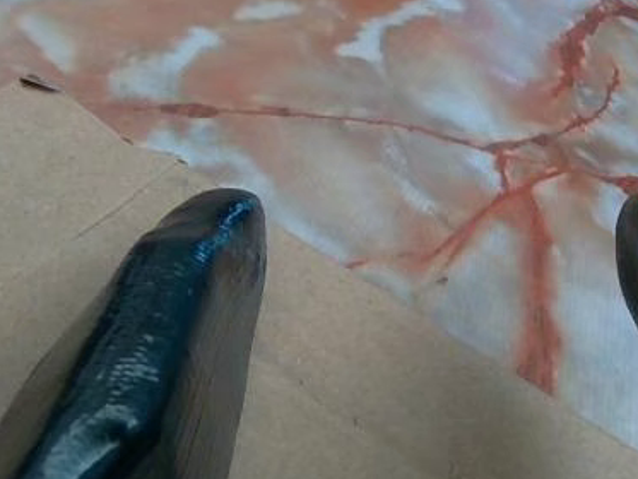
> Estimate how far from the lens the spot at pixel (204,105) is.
The camera is 162 millimetres from the spot at pixel (204,105).
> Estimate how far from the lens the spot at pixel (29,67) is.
The camera is 152 millimetres from the spot at pixel (29,67).
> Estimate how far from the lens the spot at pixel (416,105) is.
The camera is 190 millimetres from the spot at pixel (416,105).
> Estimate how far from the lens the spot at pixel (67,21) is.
The camera is 169 millimetres from the spot at pixel (67,21).
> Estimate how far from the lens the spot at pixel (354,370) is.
The camera is 119 millimetres from the spot at pixel (354,370).
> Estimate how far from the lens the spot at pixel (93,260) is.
The camera is 119 millimetres from the spot at pixel (93,260).
